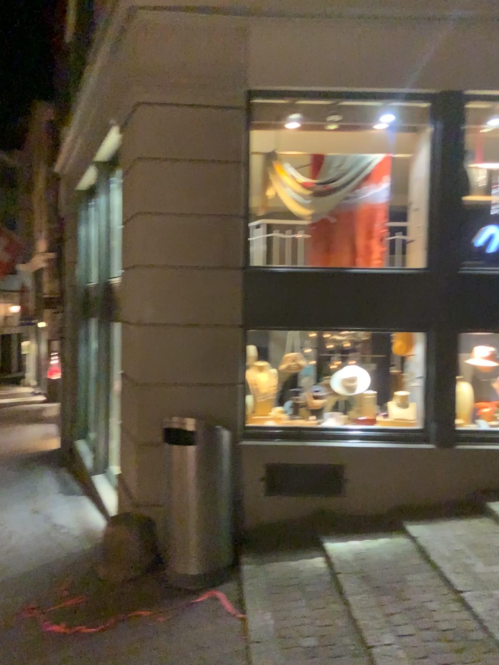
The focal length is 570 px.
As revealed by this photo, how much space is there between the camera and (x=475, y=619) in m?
3.06

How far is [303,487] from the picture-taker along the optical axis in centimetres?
463

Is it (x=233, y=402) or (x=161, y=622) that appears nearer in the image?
(x=161, y=622)

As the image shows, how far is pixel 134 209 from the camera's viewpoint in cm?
446

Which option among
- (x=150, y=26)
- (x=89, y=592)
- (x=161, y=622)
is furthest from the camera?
(x=150, y=26)

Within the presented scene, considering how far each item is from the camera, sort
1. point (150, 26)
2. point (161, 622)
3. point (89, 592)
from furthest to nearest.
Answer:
point (150, 26), point (89, 592), point (161, 622)

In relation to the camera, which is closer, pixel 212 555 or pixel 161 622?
pixel 161 622

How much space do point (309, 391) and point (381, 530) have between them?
4.11 ft

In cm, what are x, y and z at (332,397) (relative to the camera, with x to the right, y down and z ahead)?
(73, 56, 495)

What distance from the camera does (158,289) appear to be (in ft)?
14.7

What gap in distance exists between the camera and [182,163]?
174 inches

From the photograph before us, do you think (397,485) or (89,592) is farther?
(397,485)

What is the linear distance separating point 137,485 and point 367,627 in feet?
7.33

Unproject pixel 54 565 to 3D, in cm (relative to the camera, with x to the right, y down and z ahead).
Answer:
(-155, 186, 456)

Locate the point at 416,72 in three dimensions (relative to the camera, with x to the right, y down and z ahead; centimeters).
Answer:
(132, -206, 449)

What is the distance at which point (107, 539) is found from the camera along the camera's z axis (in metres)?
4.40

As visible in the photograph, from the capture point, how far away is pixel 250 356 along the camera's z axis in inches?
187

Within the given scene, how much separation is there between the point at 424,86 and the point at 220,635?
13.7 feet

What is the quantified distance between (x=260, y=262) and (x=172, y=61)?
1704 mm

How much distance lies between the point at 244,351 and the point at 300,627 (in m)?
2.13

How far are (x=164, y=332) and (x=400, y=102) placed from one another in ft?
8.67

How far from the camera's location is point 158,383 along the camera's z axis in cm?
452

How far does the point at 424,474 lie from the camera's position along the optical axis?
4.63 metres
